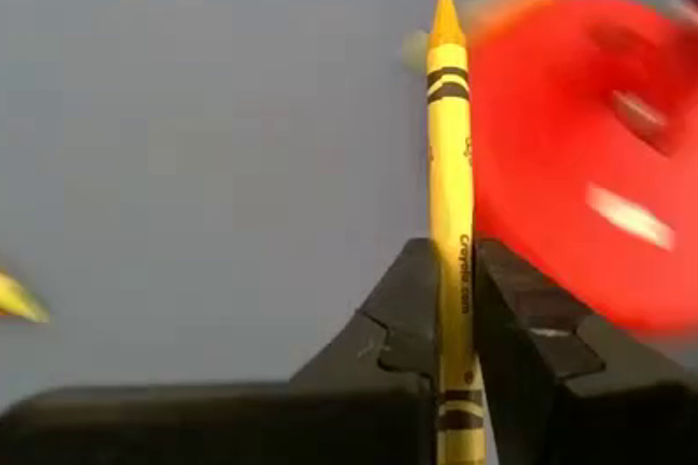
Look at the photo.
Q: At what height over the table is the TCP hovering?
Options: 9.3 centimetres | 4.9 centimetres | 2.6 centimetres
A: 9.3 centimetres
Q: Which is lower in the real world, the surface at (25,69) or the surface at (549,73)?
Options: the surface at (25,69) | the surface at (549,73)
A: the surface at (25,69)
